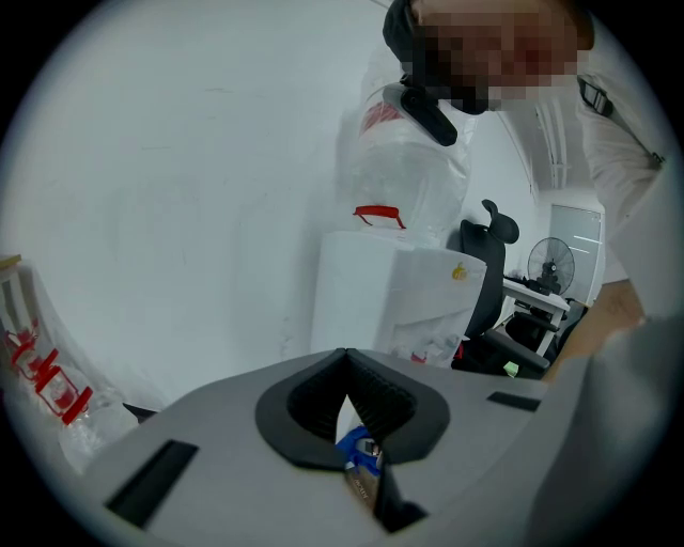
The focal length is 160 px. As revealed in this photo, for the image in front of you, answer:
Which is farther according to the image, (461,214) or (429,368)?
(461,214)

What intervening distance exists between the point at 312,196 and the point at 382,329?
31.1 centimetres

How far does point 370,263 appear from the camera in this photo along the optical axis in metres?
0.196

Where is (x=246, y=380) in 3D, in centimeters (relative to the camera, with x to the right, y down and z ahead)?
(-4.6, 5.2, 6.1)

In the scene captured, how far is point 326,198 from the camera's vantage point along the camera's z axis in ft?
1.167

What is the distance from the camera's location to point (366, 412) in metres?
0.080

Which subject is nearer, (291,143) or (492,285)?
(291,143)

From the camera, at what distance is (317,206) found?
1.162ft

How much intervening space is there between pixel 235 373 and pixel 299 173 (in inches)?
22.13

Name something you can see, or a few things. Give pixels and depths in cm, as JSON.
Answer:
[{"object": "dispenser", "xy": [390, 310], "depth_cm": 17.3}]

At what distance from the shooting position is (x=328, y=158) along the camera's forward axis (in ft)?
1.092

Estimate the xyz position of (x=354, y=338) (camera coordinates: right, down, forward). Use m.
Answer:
(0.017, 0.098, 0.223)

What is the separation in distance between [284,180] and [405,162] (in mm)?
246

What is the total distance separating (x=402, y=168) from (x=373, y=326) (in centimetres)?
22.5

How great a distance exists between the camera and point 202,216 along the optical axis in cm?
27.2

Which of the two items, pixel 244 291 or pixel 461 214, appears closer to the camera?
pixel 244 291

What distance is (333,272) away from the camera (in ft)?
0.996

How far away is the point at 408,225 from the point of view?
25.3 cm
